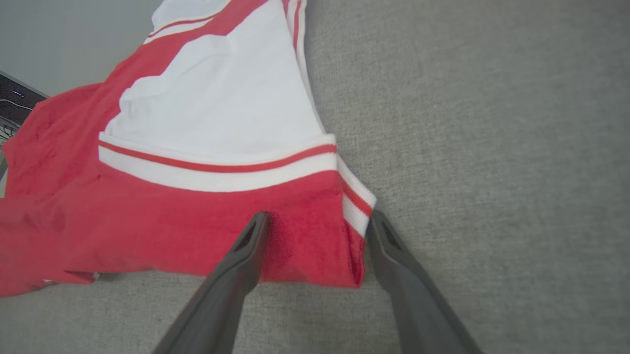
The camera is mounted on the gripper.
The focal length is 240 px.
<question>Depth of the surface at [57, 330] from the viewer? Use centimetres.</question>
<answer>Depth: 15.1 cm.</answer>
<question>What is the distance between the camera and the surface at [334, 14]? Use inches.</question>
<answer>Depth: 5.7 in.</answer>
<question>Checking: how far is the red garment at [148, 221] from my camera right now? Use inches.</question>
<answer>4.8 in, roughly.</answer>
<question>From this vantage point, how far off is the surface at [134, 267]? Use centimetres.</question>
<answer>Maybe 12.4 cm.</answer>
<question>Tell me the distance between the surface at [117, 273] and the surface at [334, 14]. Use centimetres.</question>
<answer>20.1 cm</answer>
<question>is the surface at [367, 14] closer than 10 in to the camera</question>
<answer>Yes.</answer>
